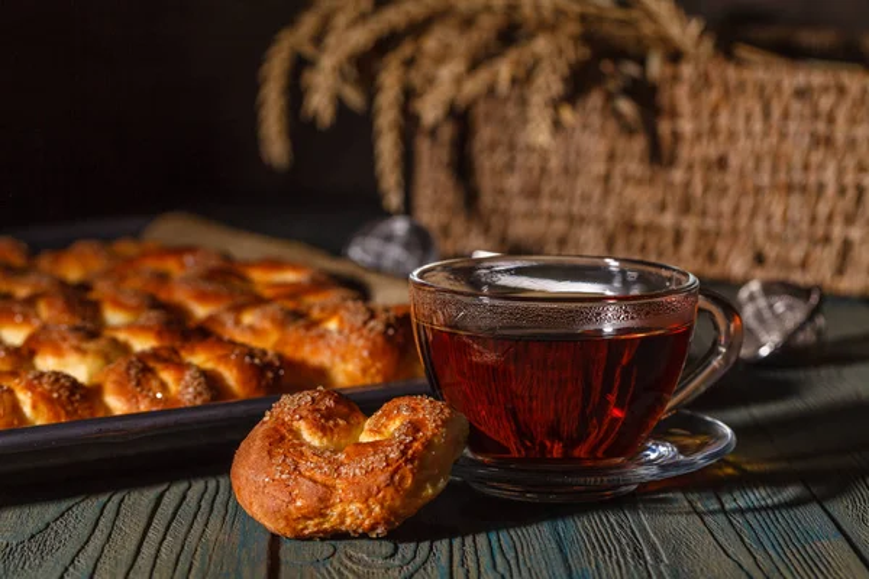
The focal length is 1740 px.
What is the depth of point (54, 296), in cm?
83.3
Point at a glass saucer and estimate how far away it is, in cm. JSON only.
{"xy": [606, 479], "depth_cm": 59.5}
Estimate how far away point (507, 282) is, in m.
0.65
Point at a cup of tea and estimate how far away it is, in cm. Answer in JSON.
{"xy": [564, 351], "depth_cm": 59.5}
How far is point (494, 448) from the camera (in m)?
0.62
